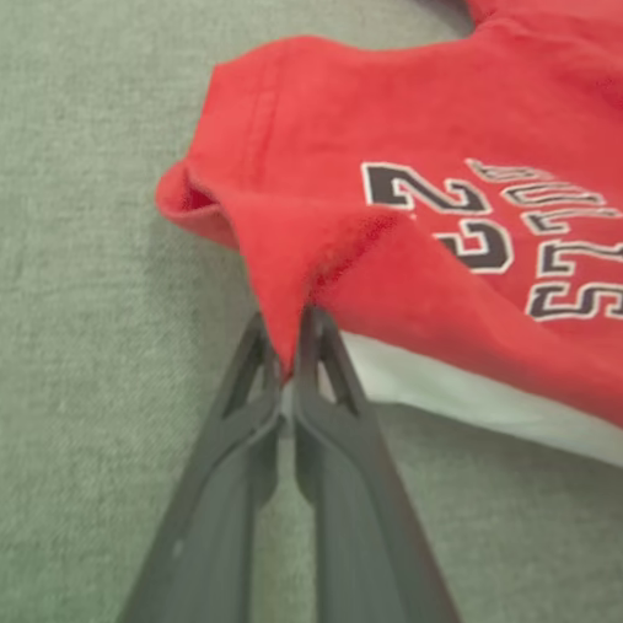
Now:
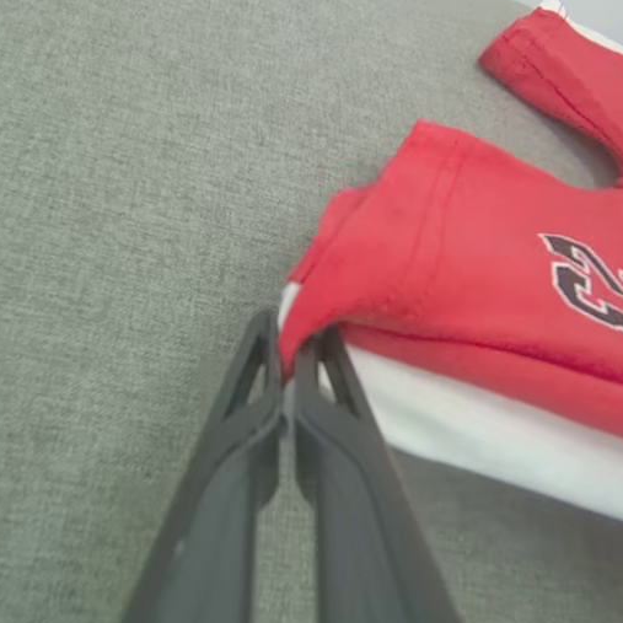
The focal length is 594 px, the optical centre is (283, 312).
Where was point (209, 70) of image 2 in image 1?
[1, 57]
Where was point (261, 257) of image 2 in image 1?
[65, 237]
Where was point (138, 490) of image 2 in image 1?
out of view
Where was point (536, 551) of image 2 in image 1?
[440, 482]
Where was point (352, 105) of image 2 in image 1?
[172, 49]
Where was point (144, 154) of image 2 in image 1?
out of view
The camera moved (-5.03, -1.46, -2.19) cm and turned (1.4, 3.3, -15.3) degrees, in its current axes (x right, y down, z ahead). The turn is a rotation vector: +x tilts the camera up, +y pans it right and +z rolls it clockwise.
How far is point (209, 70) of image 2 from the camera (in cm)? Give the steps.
Same point in image 1: (1, 57)
Lens distortion: small
Corrected for the turn = (1, 57) rotated by (-1.4, -3.3, 15.3) degrees = (39, -3)
Parallax in x = 39 - 209 = -170 px
Pixels from centre = 39 - 283 = -244 px
Depth = (focal length * move right - pixels from centre * move ahead) / parallax = (594 * (-5.03) - (-244) * (-2.19)) / (-170) = (-2987.82 - 534.36) / (-170) = -3522.18 / (-170) = 20.7 cm
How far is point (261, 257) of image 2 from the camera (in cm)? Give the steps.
Same point in image 1: (65, 237)
Lens distortion: small
Corrected for the turn = (65, 237) rotated by (-1.4, -3.3, 15.3) degrees = (53, 190)
Parallax in x = 53 - 261 = -208 px
Pixels from centre = 53 - 283 = -230 px
Depth = (focal length * move right - pixels from centre * move ahead) / parallax = (594 * (-5.03) - (-230) * (-2.19)) / (-208) = (-2987.82 - 503.7) / (-208) = -3491.52 / (-208) = 16.8 cm
